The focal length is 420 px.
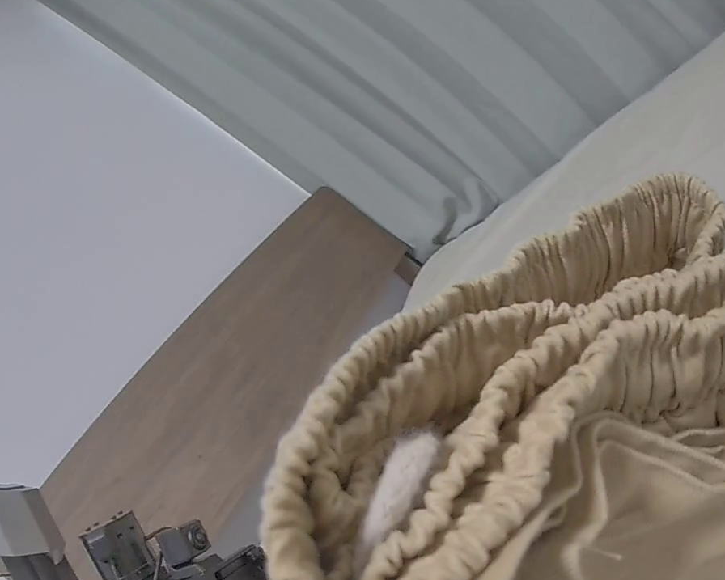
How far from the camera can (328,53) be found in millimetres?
1182

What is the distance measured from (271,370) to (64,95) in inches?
50.33

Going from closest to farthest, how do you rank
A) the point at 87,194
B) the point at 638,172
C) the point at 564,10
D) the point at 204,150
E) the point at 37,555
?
the point at 37,555, the point at 638,172, the point at 564,10, the point at 87,194, the point at 204,150

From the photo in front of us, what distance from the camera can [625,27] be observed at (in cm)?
79.8

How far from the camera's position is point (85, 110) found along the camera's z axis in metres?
1.298

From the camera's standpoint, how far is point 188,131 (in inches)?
57.34

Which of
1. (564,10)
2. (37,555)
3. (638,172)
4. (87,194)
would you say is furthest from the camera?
(87,194)

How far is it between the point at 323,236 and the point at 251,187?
1.093 ft

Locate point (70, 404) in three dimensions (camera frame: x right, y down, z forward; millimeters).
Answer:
(-727, 271, 888)

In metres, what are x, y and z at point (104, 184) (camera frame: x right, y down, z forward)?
(-0.824, -0.355, 1.215)

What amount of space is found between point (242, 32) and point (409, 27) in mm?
557

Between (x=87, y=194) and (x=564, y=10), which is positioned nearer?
(x=564, y=10)

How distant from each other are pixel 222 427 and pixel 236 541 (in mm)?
281

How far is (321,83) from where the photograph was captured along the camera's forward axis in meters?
1.254

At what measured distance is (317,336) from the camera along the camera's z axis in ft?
4.028

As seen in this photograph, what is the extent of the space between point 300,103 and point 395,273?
658 millimetres

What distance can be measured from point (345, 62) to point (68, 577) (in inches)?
51.78

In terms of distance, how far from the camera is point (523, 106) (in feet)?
3.413

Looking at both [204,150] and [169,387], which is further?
[204,150]

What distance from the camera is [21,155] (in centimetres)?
112.3

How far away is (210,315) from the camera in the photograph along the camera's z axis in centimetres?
111.8

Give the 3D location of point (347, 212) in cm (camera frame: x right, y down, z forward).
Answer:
(-5.3, -27.8, 150.2)

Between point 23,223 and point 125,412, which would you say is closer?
point 125,412
